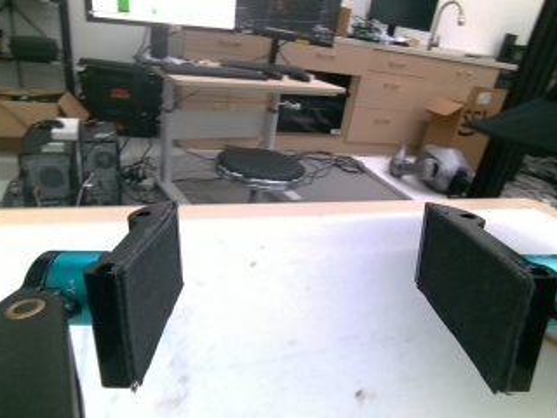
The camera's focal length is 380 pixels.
- What's the distance from my viewpoint to pixel <194, 101>? Reply in plain English.
- Approximately 2.48 meters.
- What's the distance from my viewpoint to pixel <206, 164>? Reply in plain English.
- Approximately 2.43 meters.
- What's the distance from my viewpoint to pixel <23, 187>? Reply in plain English.
- Approximately 1.30 meters.
- What's the distance from my viewpoint to pixel <75, 166>? Reply in plain English.
- Approximately 1.38 meters.
- What's the distance from my viewpoint to pixel <545, 223>? Reply in plain English.
- Approximately 0.58 meters.
- What's the distance from my viewpoint to pixel <79, 359>? Reply in plain English.
- Approximately 0.24 meters.
